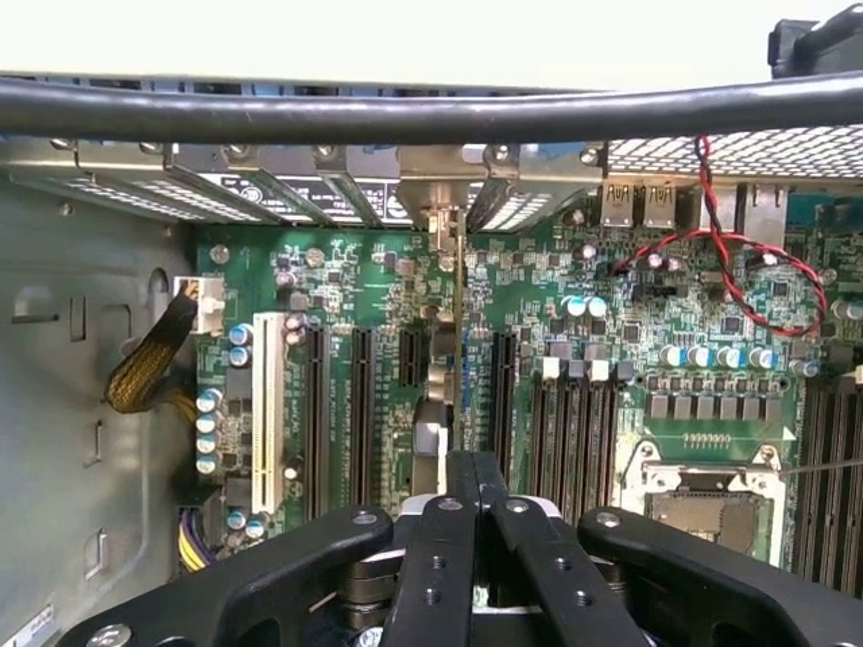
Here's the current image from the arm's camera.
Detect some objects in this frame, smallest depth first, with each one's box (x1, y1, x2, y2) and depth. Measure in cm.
- yellow and black wire: [104, 280, 198, 421]; 17.0 cm
- yellow and black wire: [178, 511, 216, 573]; 20.6 cm
- green motherboard: [197, 195, 863, 566]; 24.0 cm

